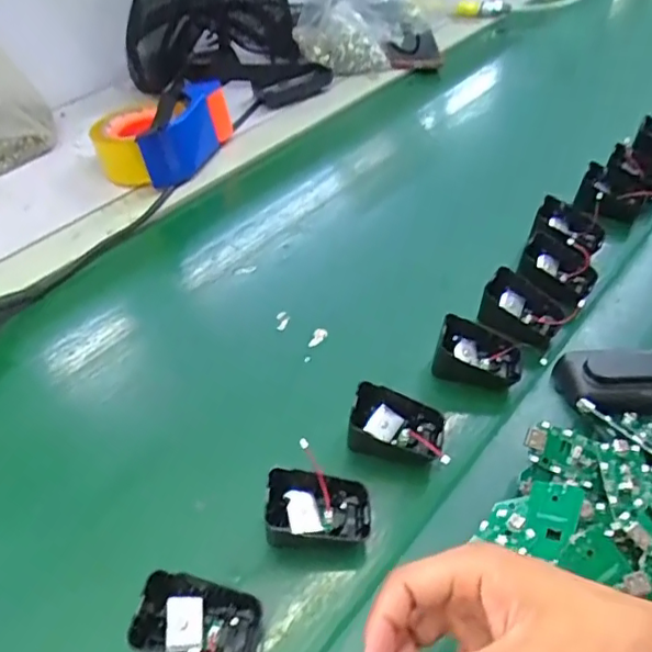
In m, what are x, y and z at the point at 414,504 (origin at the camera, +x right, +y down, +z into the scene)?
(0.061, 0.123, 0.423)

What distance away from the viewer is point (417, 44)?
37.07 inches

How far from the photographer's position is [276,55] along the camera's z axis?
91.5 centimetres

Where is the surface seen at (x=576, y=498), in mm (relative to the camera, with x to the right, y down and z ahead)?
(161, 111, 395)

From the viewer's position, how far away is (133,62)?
30.76 inches

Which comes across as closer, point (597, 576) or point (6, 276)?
point (597, 576)

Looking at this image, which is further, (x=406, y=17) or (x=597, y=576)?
(x=406, y=17)

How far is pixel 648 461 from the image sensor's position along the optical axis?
1.339 ft

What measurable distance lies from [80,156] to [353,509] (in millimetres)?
544

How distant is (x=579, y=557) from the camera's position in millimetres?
364

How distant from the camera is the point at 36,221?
654 millimetres

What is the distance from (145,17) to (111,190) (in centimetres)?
23.0

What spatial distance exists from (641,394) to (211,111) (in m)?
0.518

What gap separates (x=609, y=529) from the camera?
0.383 meters

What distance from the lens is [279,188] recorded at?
120.2cm

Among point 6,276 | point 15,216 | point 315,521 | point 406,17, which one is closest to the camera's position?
point 315,521

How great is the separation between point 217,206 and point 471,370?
489mm

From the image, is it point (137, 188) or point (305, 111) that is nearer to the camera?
point (137, 188)

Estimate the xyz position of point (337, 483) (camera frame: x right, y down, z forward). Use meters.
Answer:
(0.008, 0.105, 0.410)

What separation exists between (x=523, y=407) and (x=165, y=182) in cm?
44.5

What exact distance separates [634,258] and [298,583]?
46.1cm

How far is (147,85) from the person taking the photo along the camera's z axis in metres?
0.816

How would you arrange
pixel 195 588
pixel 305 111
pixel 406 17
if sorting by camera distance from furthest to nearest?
pixel 305 111 → pixel 406 17 → pixel 195 588
